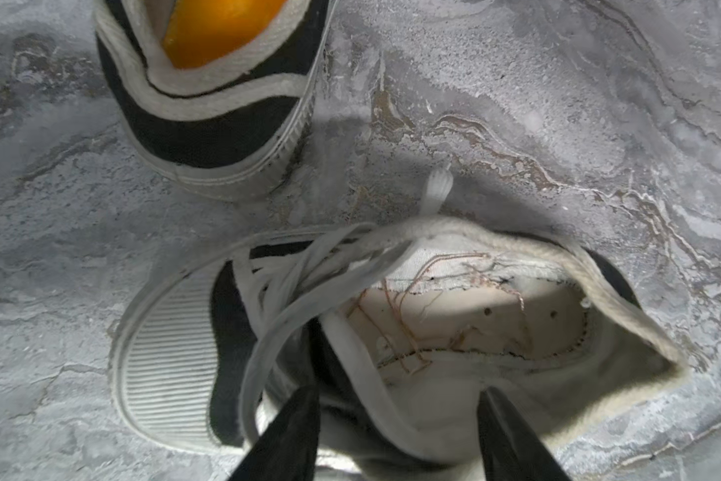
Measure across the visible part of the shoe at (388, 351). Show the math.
True span ~ 22.4 cm
Edge pixels: (144, 436), (618, 272)
Apparent span = sqrt((618 - 144)**2 + (436 - 272)**2) = 502 px
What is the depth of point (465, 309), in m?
0.18
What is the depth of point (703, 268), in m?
0.21
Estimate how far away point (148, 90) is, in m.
0.12
